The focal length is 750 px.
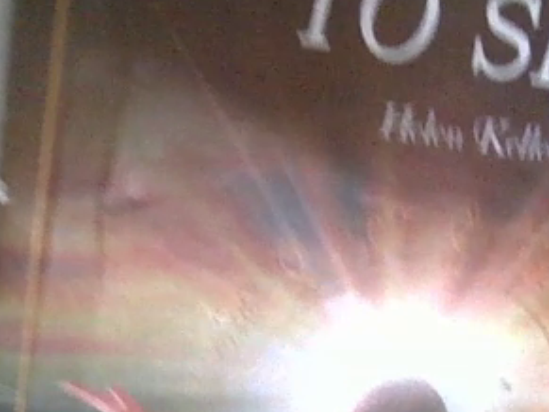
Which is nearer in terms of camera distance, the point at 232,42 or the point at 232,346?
the point at 232,42

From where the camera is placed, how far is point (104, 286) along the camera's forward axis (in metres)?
0.12

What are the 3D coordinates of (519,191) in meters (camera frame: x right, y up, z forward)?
(0.041, 0.002, 0.126)

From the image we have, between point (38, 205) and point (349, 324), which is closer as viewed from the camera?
point (38, 205)

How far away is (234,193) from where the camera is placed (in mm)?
117

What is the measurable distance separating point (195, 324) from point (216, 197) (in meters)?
0.02

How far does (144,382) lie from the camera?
12.9 centimetres

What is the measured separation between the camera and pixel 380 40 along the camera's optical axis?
0.361ft

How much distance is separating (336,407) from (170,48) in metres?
0.07

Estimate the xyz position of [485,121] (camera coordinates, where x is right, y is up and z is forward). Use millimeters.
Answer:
(33, 13, 119)

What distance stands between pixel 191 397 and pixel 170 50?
63mm

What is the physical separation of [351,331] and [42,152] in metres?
0.06

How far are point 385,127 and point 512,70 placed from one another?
0.070ft

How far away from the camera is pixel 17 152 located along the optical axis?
10.7 cm

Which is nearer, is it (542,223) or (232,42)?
(232,42)

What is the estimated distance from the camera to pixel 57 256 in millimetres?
115

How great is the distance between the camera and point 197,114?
0.11 meters

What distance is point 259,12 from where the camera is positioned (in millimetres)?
104

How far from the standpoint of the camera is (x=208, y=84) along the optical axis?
107 millimetres

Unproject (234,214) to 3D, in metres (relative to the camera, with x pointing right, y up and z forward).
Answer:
(-0.006, -0.001, 0.118)
